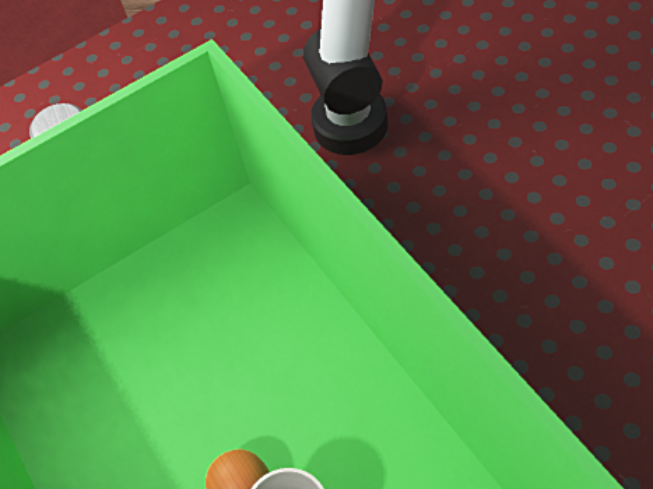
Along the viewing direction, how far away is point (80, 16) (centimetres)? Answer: Approximately 268.5 cm.
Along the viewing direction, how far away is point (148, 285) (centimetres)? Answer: Approximately 98.7 cm.
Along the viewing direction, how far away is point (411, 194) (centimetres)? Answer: Approximately 101.6 cm.
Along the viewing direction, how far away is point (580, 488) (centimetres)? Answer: Approximately 61.7 cm.
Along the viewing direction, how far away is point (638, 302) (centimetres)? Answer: Approximately 90.1 cm.
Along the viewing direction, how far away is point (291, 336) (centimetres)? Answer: Approximately 92.7 cm.
